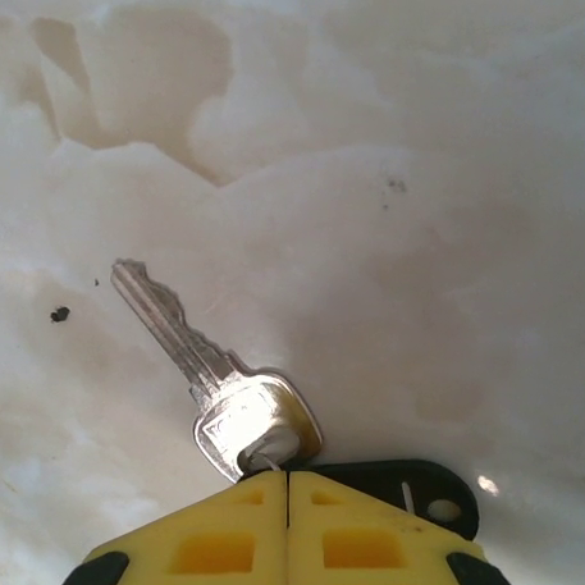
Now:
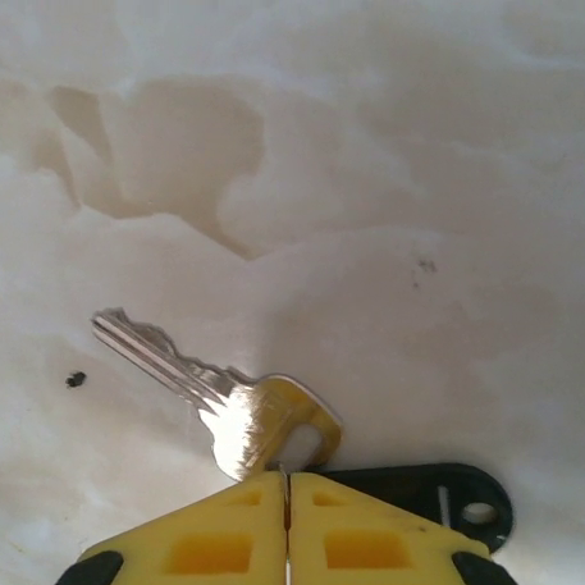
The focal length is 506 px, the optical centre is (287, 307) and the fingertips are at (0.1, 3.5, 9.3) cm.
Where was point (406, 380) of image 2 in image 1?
[379, 312]
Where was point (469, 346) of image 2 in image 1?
[442, 272]
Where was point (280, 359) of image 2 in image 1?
[253, 289]
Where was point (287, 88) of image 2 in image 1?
[254, 6]
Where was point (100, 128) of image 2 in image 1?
[78, 58]
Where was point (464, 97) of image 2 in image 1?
[431, 3]
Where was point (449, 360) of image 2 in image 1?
[423, 288]
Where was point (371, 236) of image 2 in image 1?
[340, 156]
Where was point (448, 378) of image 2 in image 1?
[422, 308]
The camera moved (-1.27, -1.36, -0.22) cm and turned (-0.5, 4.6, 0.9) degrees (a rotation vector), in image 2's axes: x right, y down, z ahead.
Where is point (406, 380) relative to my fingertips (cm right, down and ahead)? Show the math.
In image 1: (379, 312)
Lens distortion: small
Without the rotation = (379, 312) rotated by (0.5, -4.6, -0.9) degrees = (338, 306)
Parallax in y = 306 − 380 = -74 px
Pixels from centre = 306 − 307 = -1 px
Depth = (focal length × move down − pixels from centre × move ahead) / parallax = (506 × (-1.36) − (-1) × (-0.22)) / (-74) = (-688.16 − 0.22) / (-74) = -688.38 / (-74) = 9.3 cm
Right of the camera = (x − centre x) × depth / focal length = (406 − 287) × 9.3 / 506 = 2.2 cm
Down from the camera = (y − centre y) × depth / focal length = (380 − 307) × 9.3 / 506 = 1.3 cm
From the fingertips = (right, down, depth) − fingertips = (2.2, 1.3, 9.3) − (0.1, 3.5, 9.3) = (2.1, -2.2, 0.0) cm
Would the fingertips close on that exact spot? no
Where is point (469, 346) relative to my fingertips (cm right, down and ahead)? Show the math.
In image 1: (442, 272)
Lens distortion: small
Without the rotation = (442, 272) rotated by (0.5, -4.6, -0.9) degrees = (398, 266)
Parallax in y = 266 − 346 = -80 px
Pixels from centre = 266 − 307 = -41 px
Depth = (focal length × move down − pixels from centre × move ahead) / parallax = (506 × (-1.36) − (-41) × (-0.22)) / (-80) = (-688.16 − 9.02) / (-80) = -697.18 / (-80) = 8.7 cm
Right of the camera = (x − centre x) × depth / focal length = (469 − 287) × 8.7 / 506 = 3.1 cm
Down from the camera = (y − centre y) × depth / focal length = (346 − 307) × 8.7 / 506 = 0.7 cm
From the fingertips = (right, down, depth) − fingertips = (3.1, 0.7, 8.7) − (0.1, 3.5, 9.3) = (3.0, -2.8, -0.6) cm
Would the fingertips close on that exact spot? no
